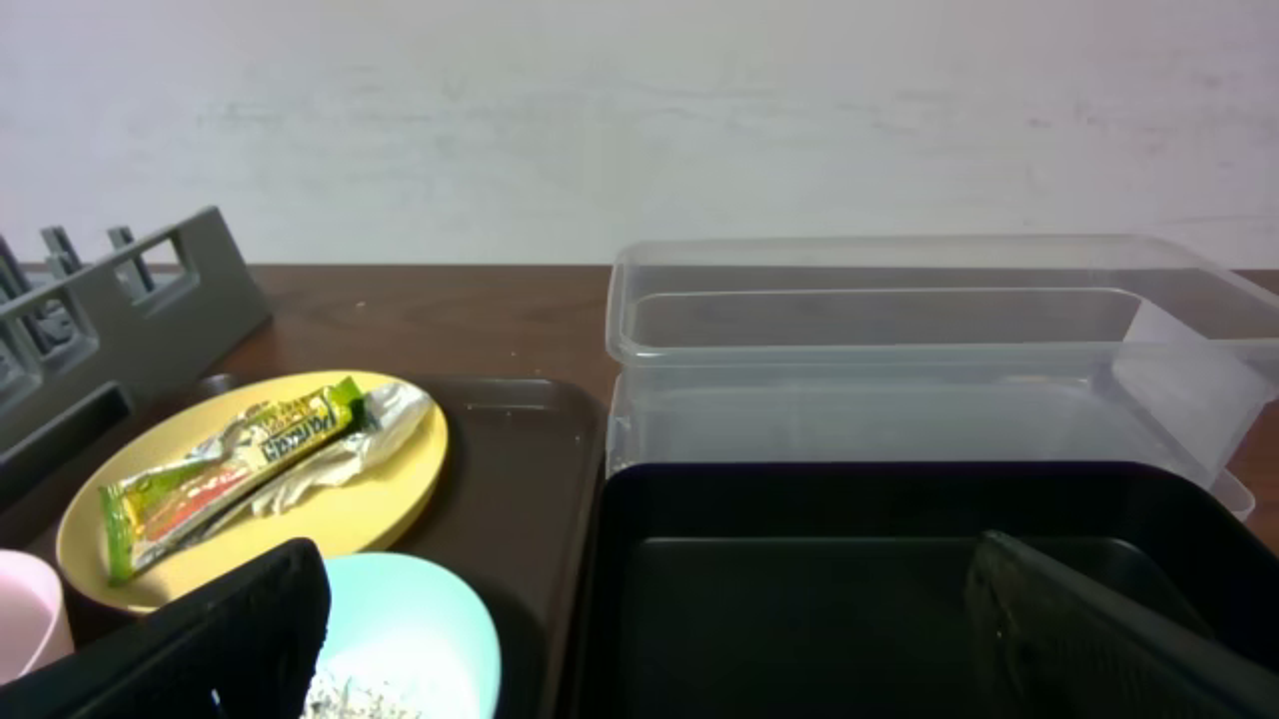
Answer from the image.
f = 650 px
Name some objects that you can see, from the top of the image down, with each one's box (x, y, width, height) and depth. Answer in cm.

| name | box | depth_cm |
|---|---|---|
| clear plastic container | [608, 238, 671, 277] | 28.5 |
| yellow plate | [56, 371, 392, 242] | 33.9 |
| brown tray | [0, 375, 604, 342] | 33.9 |
| snack bar wrapper | [100, 377, 262, 206] | 31.8 |
| snack bar wrapper | [202, 381, 232, 156] | 36.0 |
| black plastic bin | [572, 463, 707, 256] | 29.4 |
| light blue bowl | [318, 553, 184, 166] | 25.4 |

